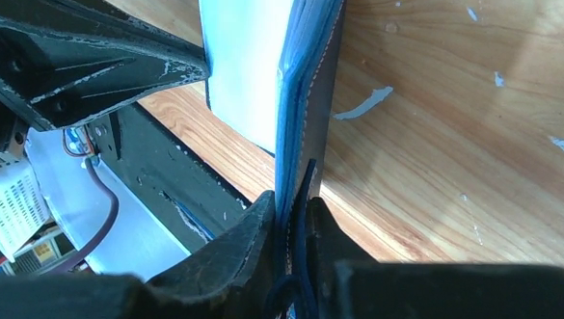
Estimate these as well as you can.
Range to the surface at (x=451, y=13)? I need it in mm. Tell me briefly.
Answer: The camera is 121 mm from the surface at (x=451, y=13).
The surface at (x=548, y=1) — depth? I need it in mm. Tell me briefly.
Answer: Roughly 101 mm.
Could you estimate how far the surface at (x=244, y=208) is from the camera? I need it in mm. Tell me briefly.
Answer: I'd estimate 277 mm.
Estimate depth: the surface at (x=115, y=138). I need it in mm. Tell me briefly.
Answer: Close to 374 mm.
